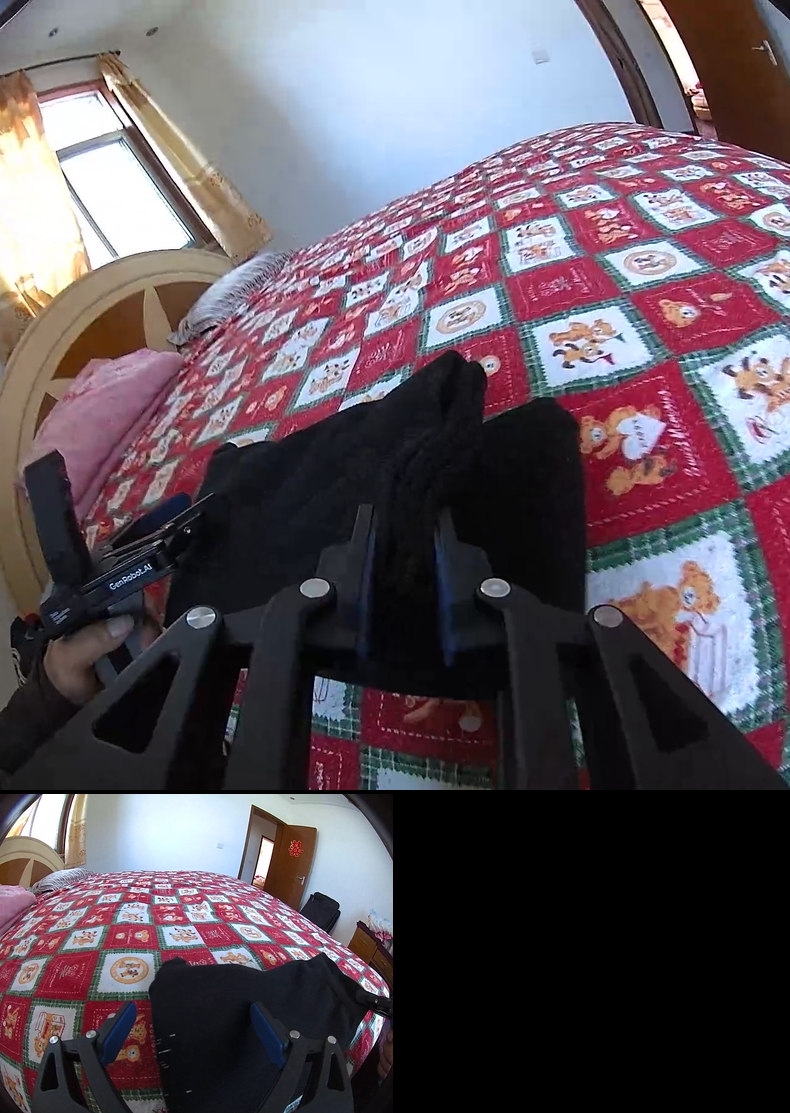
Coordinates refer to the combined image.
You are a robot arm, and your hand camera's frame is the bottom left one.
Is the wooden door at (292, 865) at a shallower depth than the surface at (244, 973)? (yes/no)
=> no
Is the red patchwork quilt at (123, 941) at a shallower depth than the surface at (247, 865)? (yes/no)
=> yes
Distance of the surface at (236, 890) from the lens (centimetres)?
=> 80.7 centimetres
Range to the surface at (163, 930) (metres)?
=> 0.299 metres
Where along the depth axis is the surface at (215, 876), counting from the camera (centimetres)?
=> 115.4 centimetres
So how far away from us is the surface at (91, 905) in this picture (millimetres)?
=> 366 millimetres
